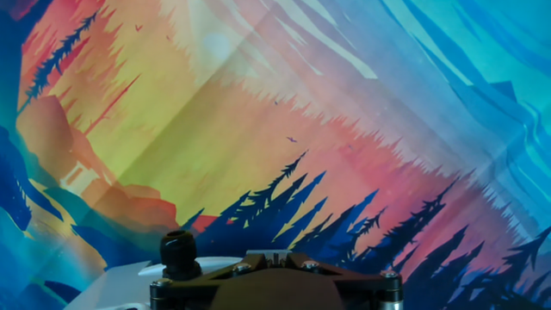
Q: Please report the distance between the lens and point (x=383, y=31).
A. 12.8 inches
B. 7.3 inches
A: A
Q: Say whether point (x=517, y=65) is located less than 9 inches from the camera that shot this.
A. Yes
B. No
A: B
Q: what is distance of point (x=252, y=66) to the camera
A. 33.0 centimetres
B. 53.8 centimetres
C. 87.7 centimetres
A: A
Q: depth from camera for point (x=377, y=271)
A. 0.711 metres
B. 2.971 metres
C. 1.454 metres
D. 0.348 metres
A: D
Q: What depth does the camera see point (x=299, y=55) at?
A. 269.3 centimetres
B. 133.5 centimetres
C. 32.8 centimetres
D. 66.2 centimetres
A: C
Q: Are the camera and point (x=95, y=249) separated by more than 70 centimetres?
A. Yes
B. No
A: B
